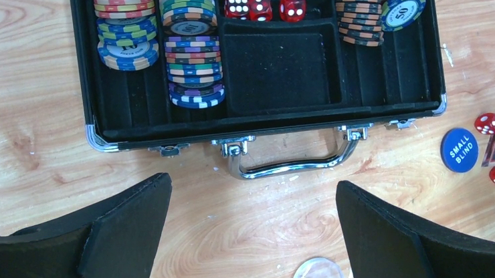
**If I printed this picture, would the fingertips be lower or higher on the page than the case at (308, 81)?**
lower

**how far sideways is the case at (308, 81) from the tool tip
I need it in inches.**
right by 1.8 inches

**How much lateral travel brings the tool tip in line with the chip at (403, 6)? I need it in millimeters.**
right by 129 millimeters

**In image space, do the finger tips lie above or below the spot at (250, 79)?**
below

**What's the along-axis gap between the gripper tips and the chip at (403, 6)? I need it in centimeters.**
17.7 centimeters

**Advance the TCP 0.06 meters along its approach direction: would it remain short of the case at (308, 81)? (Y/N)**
Y

